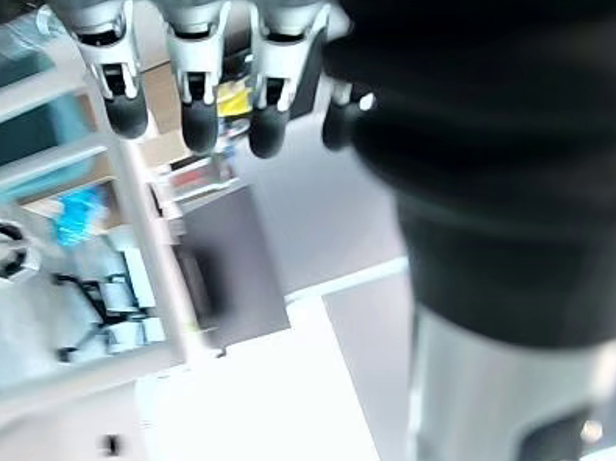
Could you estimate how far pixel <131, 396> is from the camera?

97.3 centimeters.

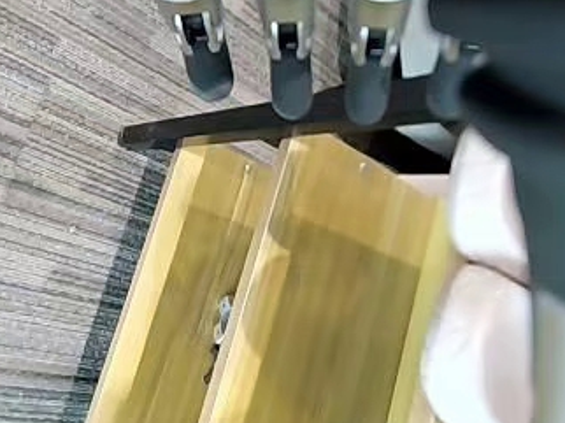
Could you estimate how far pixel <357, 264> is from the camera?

47.4 centimeters.

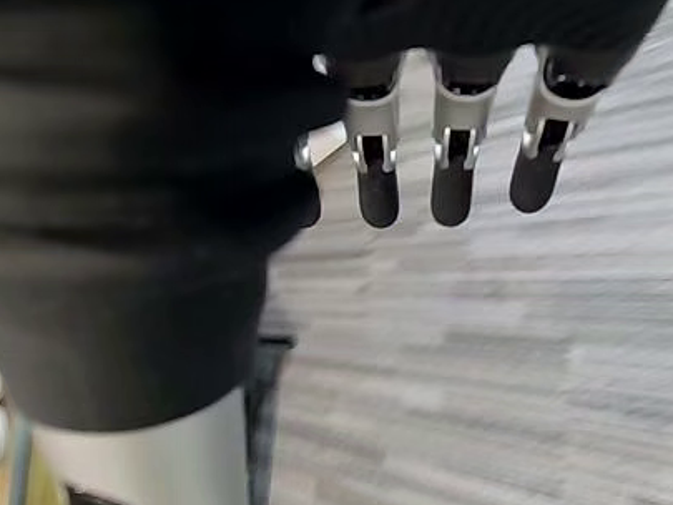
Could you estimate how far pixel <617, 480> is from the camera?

57.1 centimeters.

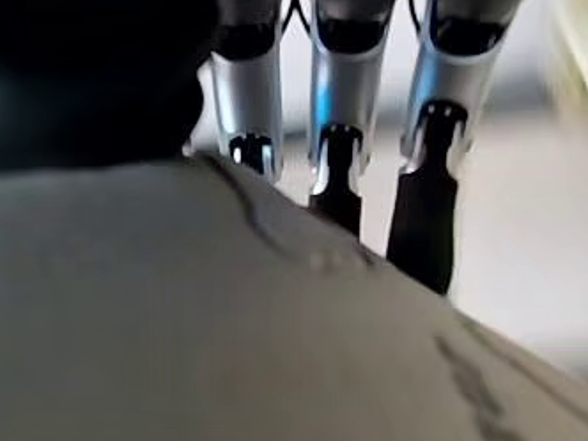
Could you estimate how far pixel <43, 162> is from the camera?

6.3 centimeters.

